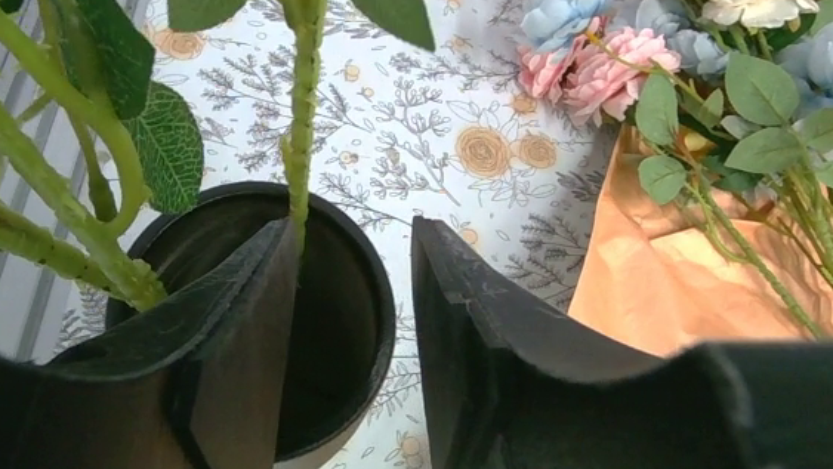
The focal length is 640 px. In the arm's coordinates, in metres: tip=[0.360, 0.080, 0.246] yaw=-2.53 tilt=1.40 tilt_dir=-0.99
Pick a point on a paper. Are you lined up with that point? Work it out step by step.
Paper: pixel (663, 295)
Where the gripper would land if lowered straight down: (336, 267)
Error right in the image ≈ 0.225 m
Error up in the image ≈ 0.060 m, ignoring height (the point only appears below the landing spot because of the viewpoint)
Image right, in the arm's axes = (cos(yaw), sin(yaw)) = (cos(-2.53), sin(-2.53)) = (-0.819, -0.574)
Image up, in the arm's axes = (-sin(yaw), cos(yaw)) = (0.574, -0.819)
Move = error right × image right + error up × image up = 0.225 × (-0.819, -0.574) + 0.060 × (0.574, -0.819) = (-0.150, -0.178) m
New position = tip + move = (0.360, 0.080) + (-0.150, -0.178) = (0.210, -0.098) m
Length of the move = √((-0.150)² + (-0.178)²) = 0.233 m
Lined up (within 0.02 m)? 0.233 ≥ 0.02, so no
